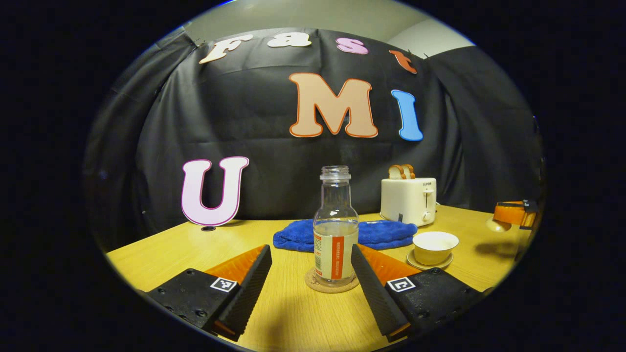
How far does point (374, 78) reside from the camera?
0.553 metres

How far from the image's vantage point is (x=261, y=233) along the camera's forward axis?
0.419 meters

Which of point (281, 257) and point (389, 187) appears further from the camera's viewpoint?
point (389, 187)

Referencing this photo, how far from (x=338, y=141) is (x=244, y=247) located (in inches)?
19.36

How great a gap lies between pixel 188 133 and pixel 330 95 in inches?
24.65

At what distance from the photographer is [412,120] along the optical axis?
1.889 ft

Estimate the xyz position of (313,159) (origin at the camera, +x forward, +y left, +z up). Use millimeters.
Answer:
(552, -3, 81)

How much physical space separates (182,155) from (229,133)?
0.256 meters

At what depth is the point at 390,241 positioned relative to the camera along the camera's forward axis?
280mm

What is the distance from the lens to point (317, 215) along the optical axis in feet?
0.578

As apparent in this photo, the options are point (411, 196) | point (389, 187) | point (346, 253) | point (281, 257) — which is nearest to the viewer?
point (346, 253)

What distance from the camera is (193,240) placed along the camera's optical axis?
0.307 meters

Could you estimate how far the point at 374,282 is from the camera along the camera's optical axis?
73 mm

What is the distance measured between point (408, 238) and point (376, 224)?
0.117 meters

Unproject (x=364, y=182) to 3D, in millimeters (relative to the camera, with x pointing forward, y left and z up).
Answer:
(582, -198, -13)

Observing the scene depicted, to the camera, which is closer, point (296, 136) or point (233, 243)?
point (233, 243)

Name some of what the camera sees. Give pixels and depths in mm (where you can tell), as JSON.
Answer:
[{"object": "coaster", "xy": [332, 285], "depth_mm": 165}, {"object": "water bottle", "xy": [334, 230]}, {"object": "blue towel", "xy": [381, 233], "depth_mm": 302}]

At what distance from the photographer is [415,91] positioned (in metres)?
0.567
